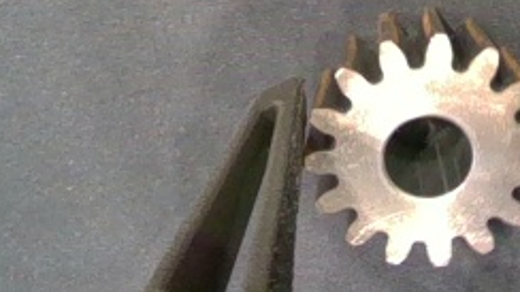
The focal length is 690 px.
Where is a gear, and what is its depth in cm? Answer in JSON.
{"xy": [437, 94], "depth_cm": 11.4}
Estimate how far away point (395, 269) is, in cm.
15.5
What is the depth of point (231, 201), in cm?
9.6
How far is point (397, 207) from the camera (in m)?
0.120
